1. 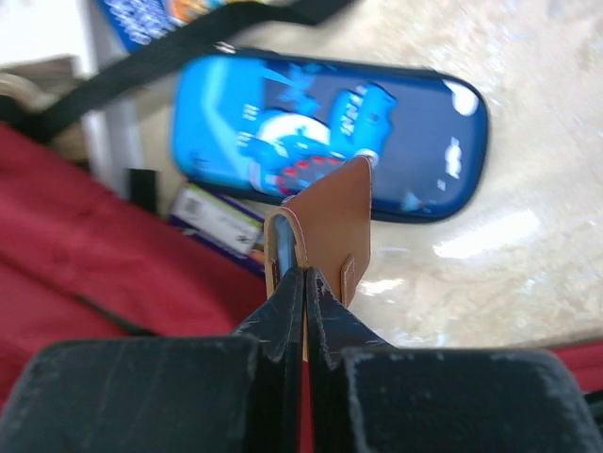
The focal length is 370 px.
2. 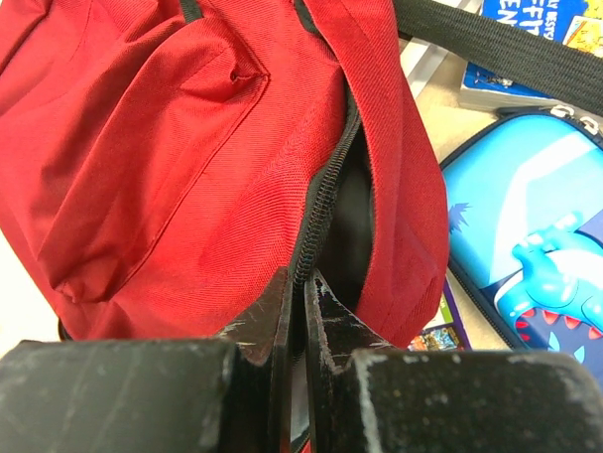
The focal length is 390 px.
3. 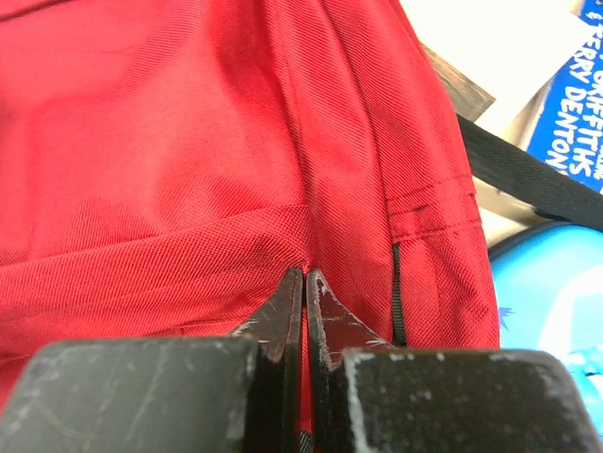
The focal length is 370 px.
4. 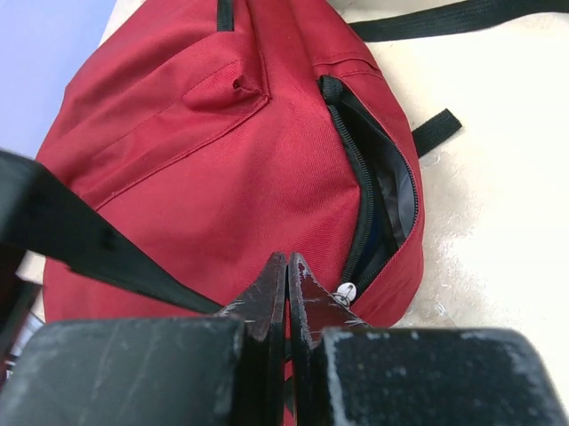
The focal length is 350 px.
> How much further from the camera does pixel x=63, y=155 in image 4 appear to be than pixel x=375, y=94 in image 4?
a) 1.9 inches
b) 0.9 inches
a
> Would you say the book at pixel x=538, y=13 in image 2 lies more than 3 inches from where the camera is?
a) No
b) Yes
b
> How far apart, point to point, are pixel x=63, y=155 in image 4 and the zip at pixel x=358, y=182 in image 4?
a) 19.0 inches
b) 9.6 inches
b
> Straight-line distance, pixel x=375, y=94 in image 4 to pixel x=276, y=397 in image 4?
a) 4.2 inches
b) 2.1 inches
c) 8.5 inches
c
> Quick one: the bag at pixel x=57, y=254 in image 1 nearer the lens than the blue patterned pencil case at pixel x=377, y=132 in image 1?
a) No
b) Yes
b
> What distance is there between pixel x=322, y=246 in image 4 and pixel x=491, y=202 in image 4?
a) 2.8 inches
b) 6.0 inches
b
